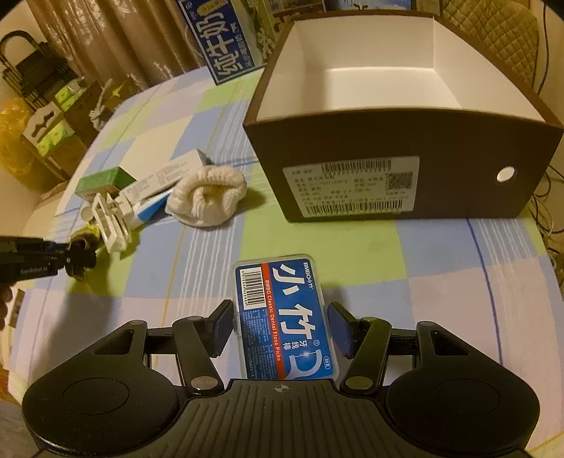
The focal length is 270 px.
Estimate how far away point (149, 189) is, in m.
0.307
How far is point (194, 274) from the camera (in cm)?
25.5
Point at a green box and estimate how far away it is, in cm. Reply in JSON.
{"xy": [110, 181], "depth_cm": 30.9}
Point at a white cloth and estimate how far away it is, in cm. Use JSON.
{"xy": [204, 199], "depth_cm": 25.7}
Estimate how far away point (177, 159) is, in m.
0.304
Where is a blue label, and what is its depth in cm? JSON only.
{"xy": [282, 326], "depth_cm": 12.9}
